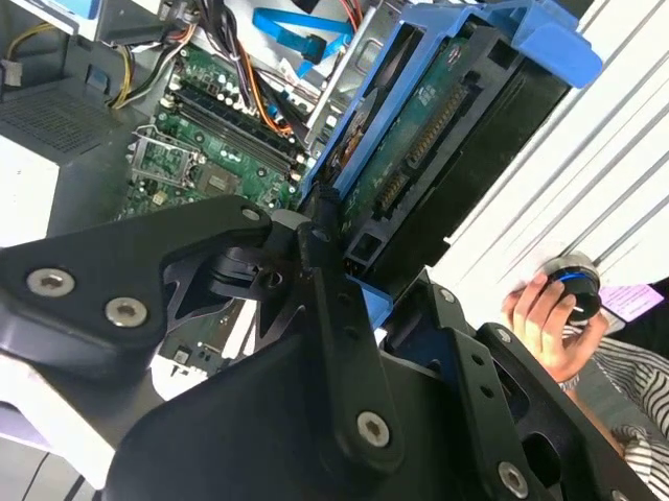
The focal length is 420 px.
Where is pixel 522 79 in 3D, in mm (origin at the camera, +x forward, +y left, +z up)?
(98, -45, 40)

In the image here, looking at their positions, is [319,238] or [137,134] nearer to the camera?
[319,238]

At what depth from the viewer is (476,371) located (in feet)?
0.300

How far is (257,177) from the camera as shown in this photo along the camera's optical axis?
0.464 m

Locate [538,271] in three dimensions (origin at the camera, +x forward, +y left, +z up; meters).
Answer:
(0.503, -0.252, -0.030)

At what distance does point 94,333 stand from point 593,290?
523 mm

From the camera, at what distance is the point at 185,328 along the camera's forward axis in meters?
0.448

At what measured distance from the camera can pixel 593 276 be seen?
48.0cm

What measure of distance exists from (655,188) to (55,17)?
558 millimetres

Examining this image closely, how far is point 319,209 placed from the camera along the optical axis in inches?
5.74

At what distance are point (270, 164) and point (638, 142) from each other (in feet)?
1.250

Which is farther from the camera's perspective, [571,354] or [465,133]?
[571,354]

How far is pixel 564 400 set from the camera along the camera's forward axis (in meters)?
0.102

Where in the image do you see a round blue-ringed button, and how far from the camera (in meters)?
(572,288), 0.466 meters

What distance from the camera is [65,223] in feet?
1.266

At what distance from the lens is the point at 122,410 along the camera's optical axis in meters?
0.066

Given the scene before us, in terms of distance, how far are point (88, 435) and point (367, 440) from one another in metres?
0.043

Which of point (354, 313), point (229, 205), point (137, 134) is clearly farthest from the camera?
point (137, 134)
